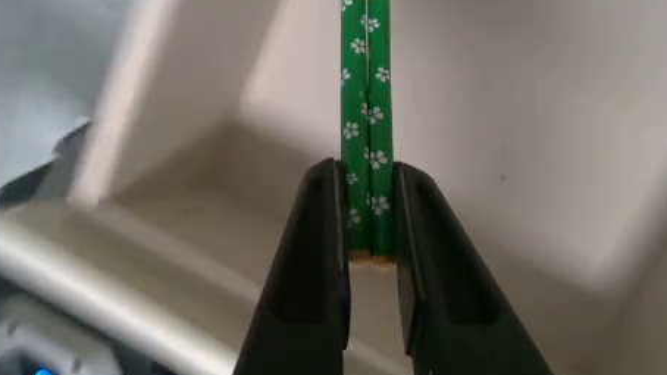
Range to the surface at (316, 153)? No need to be exact.
Answer:
Around 380 millimeters
How distant is the surface at (603, 78) from the surface at (507, 183)? No need to be exact.
Answer:
Around 95 millimeters
How far into the scene is the surface at (603, 78), counting from the camera? No need to be exact.
Answer:
Around 330 millimeters
Estimate how far from the lens the surface at (285, 125) is. No need to be exact.
Answer:
Around 384 millimeters
what is distance between the surface at (316, 153) and the surface at (285, 125)
No need to be exact.
Answer:
Around 34 millimeters
